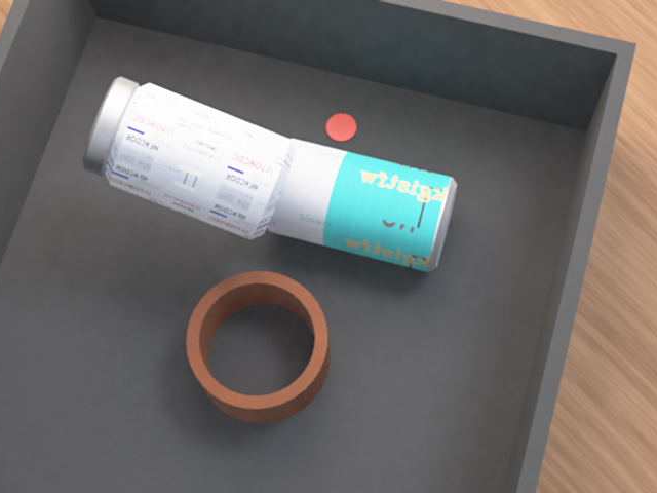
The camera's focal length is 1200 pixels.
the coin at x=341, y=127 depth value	34.6 inches
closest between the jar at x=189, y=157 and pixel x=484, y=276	The jar at x=189, y=157
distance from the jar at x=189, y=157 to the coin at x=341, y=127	7.1 inches
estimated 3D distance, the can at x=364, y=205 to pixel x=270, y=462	7.2 inches
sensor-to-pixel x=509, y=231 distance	33.4 inches
